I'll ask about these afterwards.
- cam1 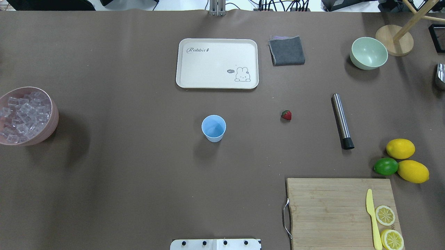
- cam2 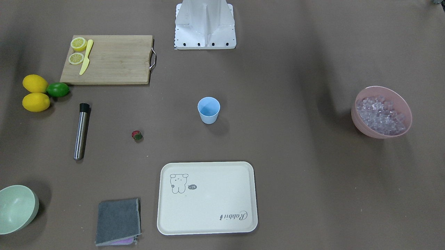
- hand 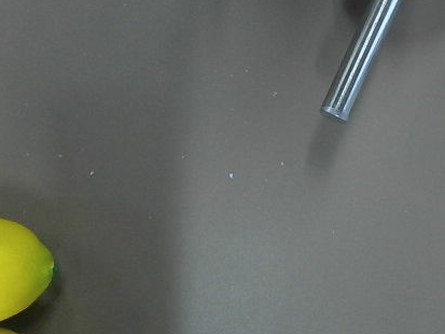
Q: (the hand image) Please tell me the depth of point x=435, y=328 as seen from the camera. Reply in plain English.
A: It's about 36.1 cm away.
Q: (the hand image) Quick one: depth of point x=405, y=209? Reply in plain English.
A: About 35.3 cm from the camera.
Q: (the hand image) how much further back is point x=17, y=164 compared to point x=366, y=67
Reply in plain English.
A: Around 6.9 cm deeper.
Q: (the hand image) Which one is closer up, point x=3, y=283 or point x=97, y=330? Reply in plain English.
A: I'd say point x=3, y=283.
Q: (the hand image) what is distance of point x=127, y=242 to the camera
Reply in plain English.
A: Roughly 36.4 cm.
